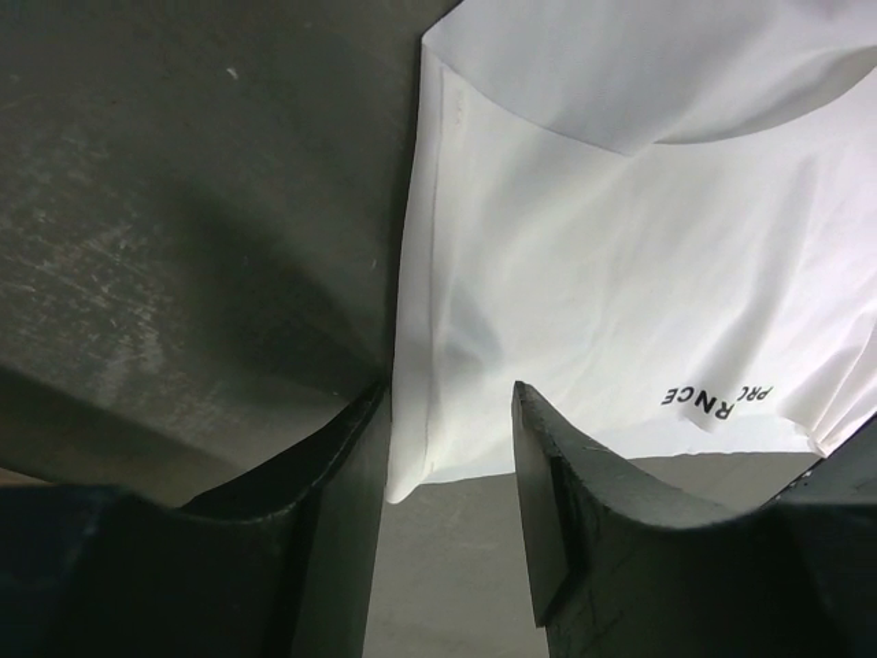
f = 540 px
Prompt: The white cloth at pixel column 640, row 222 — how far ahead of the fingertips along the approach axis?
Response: The white cloth is 41 mm ahead.

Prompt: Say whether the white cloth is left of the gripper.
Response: No

